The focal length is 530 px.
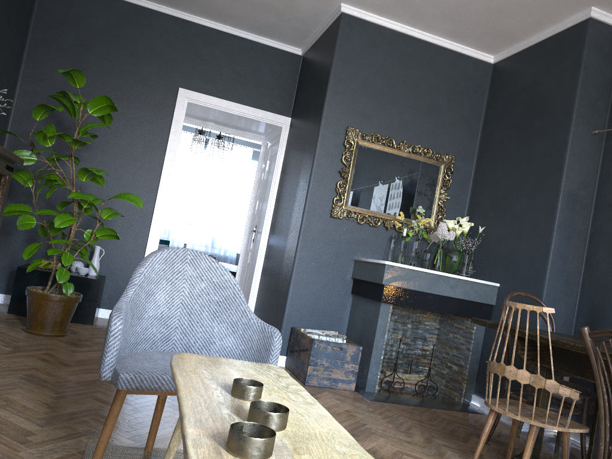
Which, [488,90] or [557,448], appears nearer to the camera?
[557,448]

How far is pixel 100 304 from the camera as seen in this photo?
485cm

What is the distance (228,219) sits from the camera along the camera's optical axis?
9803mm

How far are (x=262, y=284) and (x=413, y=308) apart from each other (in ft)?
4.90

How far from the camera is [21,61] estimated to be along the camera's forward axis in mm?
4711

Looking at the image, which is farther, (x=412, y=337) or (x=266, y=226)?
(x=266, y=226)

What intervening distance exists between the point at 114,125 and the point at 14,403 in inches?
126

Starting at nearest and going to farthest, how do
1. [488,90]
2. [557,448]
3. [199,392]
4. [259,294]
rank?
[199,392], [557,448], [488,90], [259,294]

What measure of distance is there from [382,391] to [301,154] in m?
2.14

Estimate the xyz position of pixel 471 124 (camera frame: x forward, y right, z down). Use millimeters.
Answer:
(4768, 1487, -1020)

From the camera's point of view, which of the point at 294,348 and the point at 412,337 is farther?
the point at 412,337

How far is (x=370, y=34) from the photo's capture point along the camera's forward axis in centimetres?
447

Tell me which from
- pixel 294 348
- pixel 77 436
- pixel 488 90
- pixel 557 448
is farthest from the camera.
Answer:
pixel 488 90

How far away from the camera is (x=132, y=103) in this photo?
16.4 ft

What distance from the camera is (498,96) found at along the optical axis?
15.3ft

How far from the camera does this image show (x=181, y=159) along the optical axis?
31.3 feet

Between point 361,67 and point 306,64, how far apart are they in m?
0.94

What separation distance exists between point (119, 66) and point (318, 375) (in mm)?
3386

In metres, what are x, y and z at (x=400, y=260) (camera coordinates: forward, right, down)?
(4.34, 0.78, 0.19)

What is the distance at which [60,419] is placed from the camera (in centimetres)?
224

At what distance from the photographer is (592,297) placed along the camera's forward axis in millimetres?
3655

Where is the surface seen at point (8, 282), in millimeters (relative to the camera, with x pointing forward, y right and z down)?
(4703, -2644, 400)

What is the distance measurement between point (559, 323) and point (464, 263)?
85 centimetres
